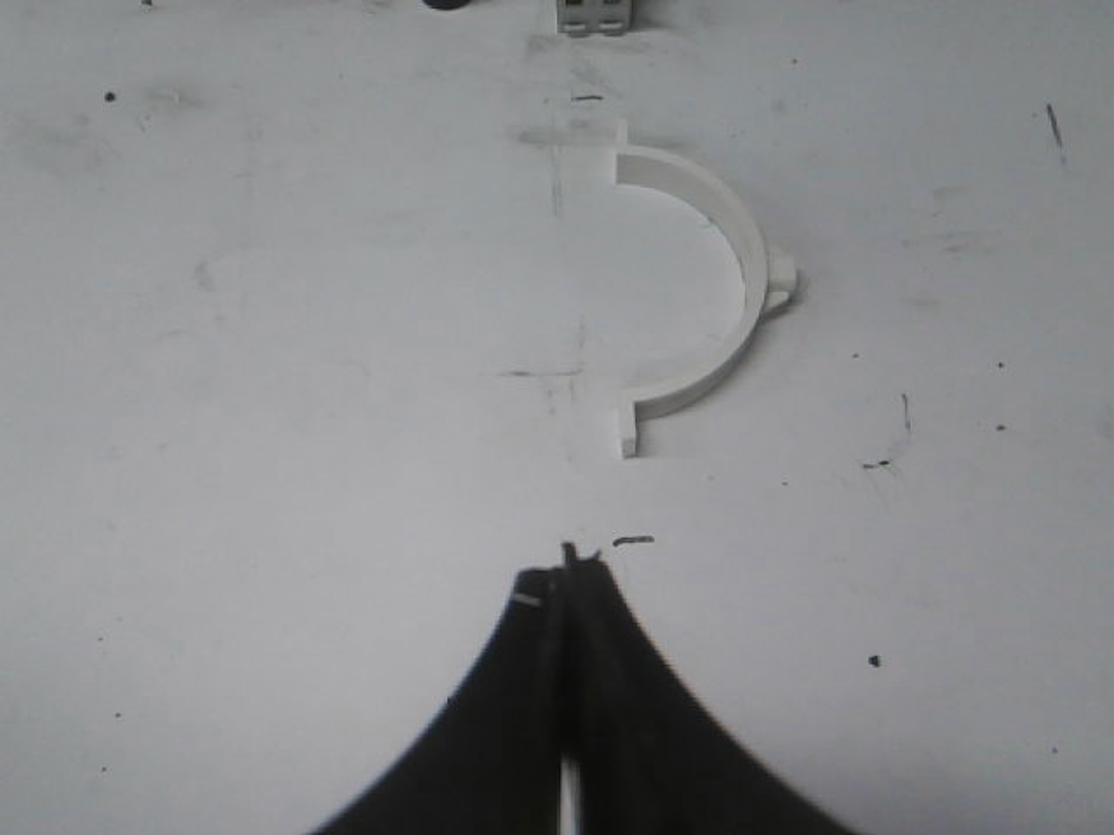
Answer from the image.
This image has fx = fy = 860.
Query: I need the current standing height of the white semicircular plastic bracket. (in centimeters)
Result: 1.9 centimeters.
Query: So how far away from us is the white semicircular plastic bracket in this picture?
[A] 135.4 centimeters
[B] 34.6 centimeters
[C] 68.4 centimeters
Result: B
